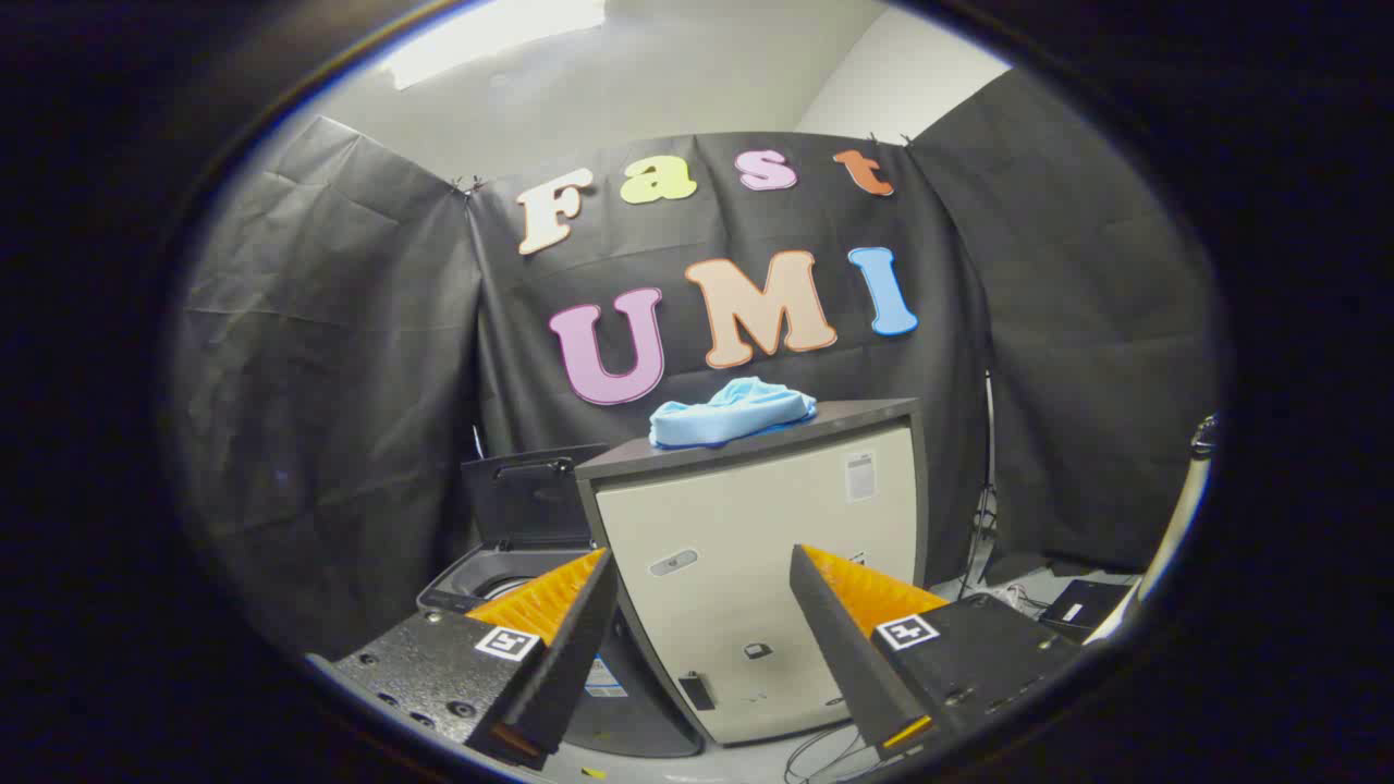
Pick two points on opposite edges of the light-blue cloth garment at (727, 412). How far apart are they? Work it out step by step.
Actual size ≈ 16.0 cm
Endpoints: (650, 434), (799, 392)
Size in pixels = √((799 − 650)² + (434 − 392)²) = 155 px
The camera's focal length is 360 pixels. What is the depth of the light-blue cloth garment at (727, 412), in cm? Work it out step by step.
Depth = focal length × actual size / size in pixels = 360 × 16.0 / 155 = 37.2 cm
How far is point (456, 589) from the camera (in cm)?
43.1
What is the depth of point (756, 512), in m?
0.341
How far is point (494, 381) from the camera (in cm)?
78.5
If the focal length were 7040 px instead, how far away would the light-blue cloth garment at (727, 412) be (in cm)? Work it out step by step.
Depth = focal length × actual size / size in pixels = 7040 × 16.0 / 155 = 726.7 cm
